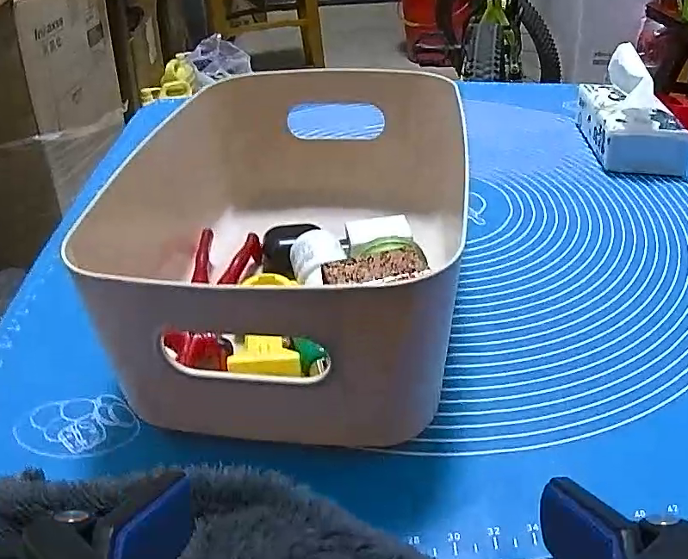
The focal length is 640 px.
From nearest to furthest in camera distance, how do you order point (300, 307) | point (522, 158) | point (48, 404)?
point (300, 307), point (48, 404), point (522, 158)

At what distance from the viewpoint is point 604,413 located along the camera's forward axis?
352mm

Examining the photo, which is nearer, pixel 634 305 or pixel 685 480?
pixel 685 480

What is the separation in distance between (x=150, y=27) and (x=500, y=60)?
3.936 ft

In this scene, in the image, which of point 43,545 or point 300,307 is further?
point 300,307

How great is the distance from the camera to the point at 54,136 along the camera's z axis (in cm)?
108.2

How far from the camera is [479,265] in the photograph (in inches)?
19.03

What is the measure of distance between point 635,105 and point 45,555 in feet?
2.054

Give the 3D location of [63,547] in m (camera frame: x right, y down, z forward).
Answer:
(-0.041, 0.037, 0.080)

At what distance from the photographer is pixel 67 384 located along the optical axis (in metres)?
0.396

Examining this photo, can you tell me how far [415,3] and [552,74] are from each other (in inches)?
32.31

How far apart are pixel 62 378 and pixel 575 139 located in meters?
0.570

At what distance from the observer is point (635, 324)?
0.416 m

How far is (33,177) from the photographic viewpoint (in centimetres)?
109.4

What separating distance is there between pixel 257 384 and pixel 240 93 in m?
0.300

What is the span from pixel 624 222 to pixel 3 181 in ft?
3.506

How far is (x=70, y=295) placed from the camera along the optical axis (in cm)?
48.0

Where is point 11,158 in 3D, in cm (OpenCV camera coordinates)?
(-61.7, -23.4, 106.9)

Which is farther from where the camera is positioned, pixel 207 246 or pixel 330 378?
pixel 207 246

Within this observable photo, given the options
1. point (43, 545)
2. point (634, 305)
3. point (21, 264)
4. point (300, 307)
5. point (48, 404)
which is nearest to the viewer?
point (43, 545)

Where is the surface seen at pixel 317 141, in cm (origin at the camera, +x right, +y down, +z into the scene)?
(-2.3, -11.8, 54.4)

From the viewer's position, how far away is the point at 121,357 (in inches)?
12.47

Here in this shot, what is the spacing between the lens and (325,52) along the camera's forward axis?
8.508ft
